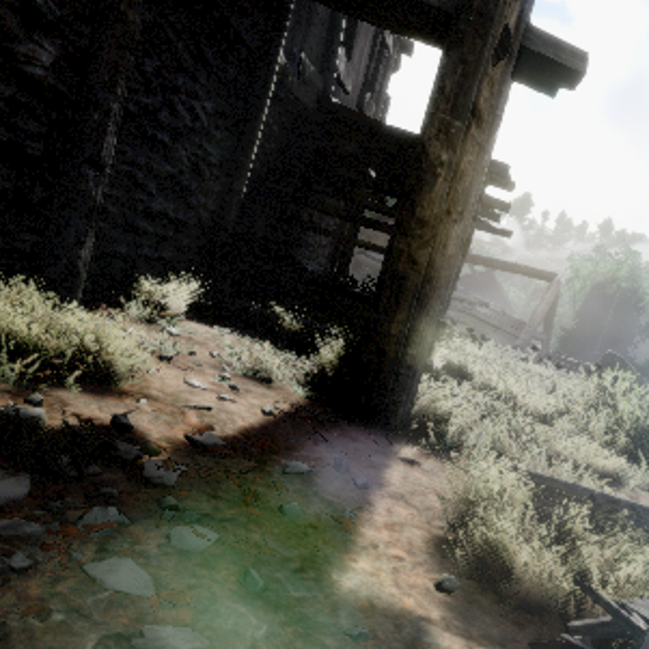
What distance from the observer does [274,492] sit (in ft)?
8.50

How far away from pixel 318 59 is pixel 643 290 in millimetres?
34115

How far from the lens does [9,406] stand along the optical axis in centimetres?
251

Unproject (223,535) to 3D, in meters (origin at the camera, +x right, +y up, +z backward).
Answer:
(-0.30, -0.66, -2.12)

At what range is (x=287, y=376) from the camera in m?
4.54

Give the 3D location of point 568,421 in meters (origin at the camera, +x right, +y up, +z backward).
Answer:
(2.31, -0.93, -6.23)

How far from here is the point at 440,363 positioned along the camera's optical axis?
7495 mm

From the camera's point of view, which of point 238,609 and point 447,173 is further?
point 447,173

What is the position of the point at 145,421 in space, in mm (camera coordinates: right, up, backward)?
(-729, -422, -2954)

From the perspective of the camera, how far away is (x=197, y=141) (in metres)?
5.92

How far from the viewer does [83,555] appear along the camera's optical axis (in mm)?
1796

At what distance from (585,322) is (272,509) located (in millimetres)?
38527

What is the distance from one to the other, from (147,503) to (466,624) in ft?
3.46

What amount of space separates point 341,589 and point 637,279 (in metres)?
42.0

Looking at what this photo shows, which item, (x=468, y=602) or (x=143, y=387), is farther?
(x=143, y=387)

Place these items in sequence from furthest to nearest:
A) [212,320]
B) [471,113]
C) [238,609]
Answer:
[212,320] > [471,113] > [238,609]

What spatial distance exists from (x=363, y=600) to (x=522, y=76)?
3974mm

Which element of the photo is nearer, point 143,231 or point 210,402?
point 210,402

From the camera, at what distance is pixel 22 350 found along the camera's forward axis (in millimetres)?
3162

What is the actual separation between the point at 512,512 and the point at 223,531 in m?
0.99

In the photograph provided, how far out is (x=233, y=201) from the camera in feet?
22.4

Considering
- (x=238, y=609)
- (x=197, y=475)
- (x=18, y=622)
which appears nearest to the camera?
(x=18, y=622)

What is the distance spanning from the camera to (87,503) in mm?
2076
